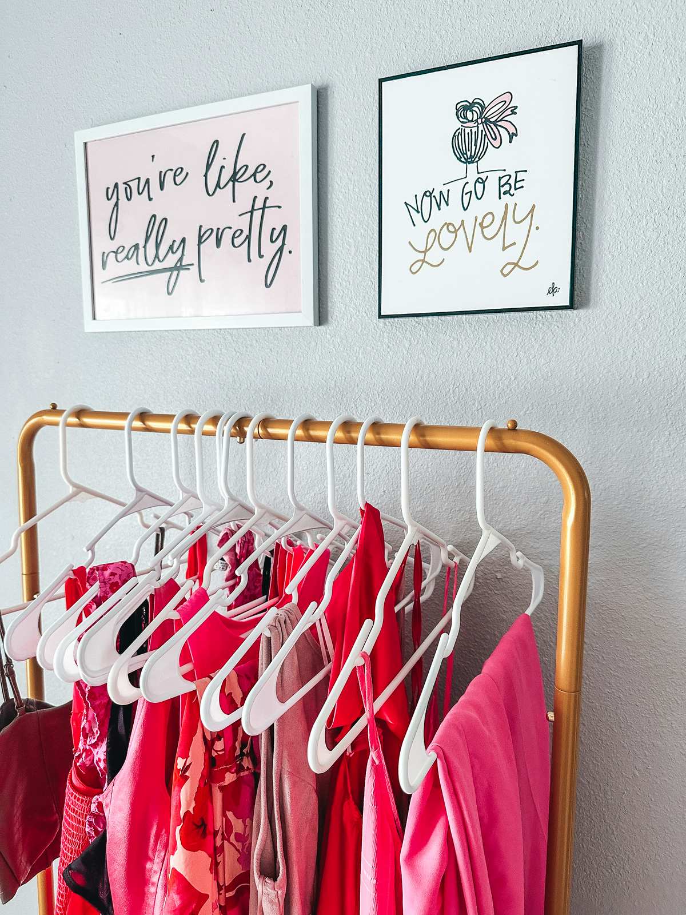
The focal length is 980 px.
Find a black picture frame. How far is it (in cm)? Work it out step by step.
Position in the image: (574, 178)
Endpoints: (475, 313), (511, 52)
Size in the image = sqrt((511 - 475)^2 + (313 - 52)^2) = 263 px
True size ≈ 25.8 cm
Depth = focal length * true size / size in the image = 980 * 25.8 / 263 = 96.1 cm
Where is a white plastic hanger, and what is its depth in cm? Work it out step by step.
Position in the image: (447, 640)
Endpoints: (406, 791), (494, 423)
Size in the image = sqrt((494 - 406)^2 + (791 - 423)^2) = 378 px
True size ≈ 29.3 cm
Depth = focal length * true size / size in the image = 980 * 29.3 / 378 = 76.0 cm
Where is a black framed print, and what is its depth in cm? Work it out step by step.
Position in the image: (480, 184)
Endpoints: (450, 313), (507, 55)
Size in the image = sqrt((507 - 450)^2 + (313 - 55)^2) = 264 px
True size ≈ 27.7 cm
Depth = focal length * true size / size in the image = 980 * 27.7 / 264 = 102.8 cm
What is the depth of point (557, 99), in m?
0.973
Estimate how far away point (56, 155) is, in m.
1.334
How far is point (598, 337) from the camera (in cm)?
99.9
